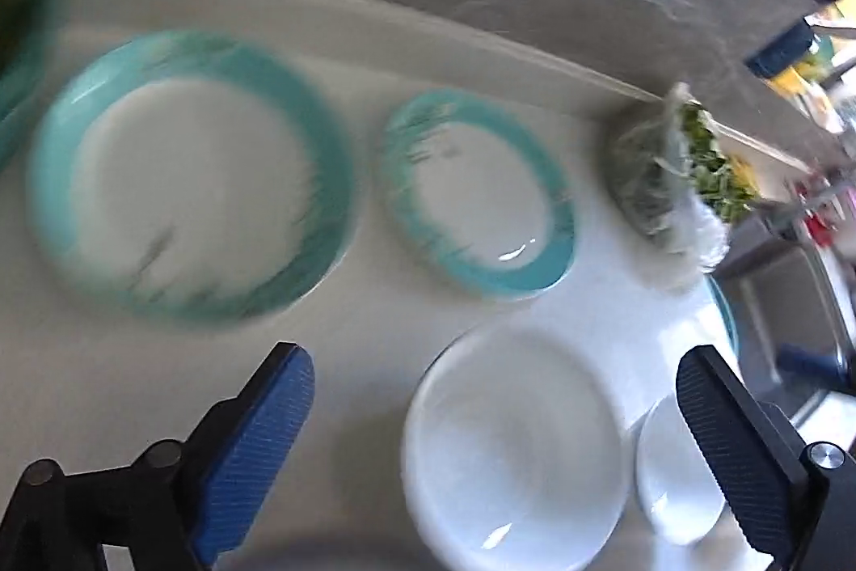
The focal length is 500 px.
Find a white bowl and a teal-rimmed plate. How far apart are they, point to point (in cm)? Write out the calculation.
White bowl: pixel (502, 526), depth: about 29.8 cm
Teal-rimmed plate: pixel (475, 190), depth: about 44.5 cm
Difference across the image: about 23.7 cm
Depth difference = 44.5 - 29.8 = 14.7 cm
Distance = sqrt(difference across the image^2 + depth difference^2) = sqrt(23.7^2 + 14.7^2) = 27.9 cm
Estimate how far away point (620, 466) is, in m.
0.34
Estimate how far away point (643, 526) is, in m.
0.36
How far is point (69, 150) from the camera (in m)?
0.23
